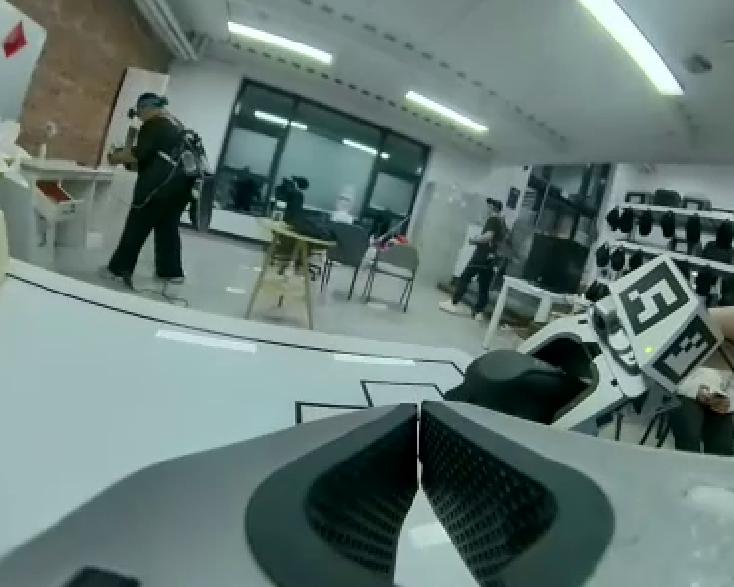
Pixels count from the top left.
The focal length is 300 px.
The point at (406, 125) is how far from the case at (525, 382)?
16.0 feet

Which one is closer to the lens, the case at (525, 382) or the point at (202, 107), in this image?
the case at (525, 382)

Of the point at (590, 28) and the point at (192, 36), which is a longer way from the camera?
the point at (192, 36)

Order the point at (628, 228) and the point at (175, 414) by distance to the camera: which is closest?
the point at (175, 414)

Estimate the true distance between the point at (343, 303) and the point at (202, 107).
11.8 feet

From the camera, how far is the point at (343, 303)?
10.3 feet

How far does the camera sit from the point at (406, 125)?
13.9 feet

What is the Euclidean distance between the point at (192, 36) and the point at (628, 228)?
19.8 feet

